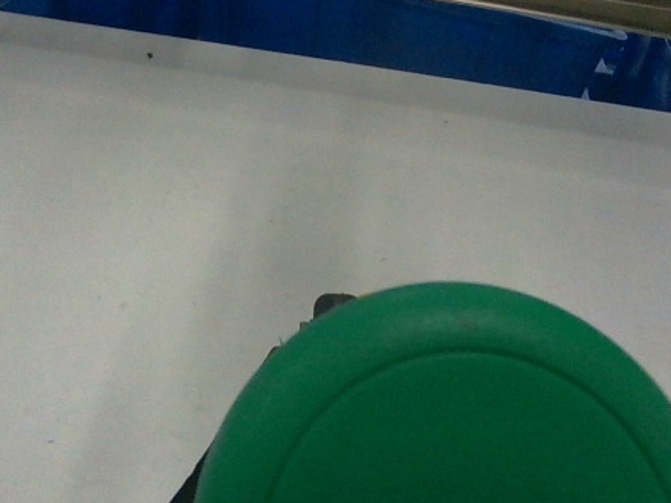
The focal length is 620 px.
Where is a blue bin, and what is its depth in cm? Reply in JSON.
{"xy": [254, 11], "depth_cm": 70.4}
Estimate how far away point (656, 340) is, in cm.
31.3
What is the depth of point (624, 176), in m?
0.385
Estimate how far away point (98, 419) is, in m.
0.265
